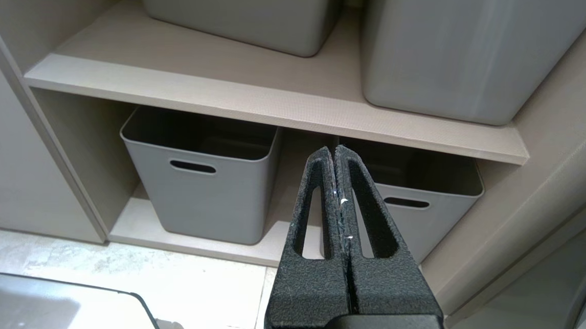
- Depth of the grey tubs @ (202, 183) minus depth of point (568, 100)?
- approx. 202 mm
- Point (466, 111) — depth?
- approx. 470 mm
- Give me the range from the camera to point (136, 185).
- approx. 834 mm
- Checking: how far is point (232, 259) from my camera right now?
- approx. 770 mm
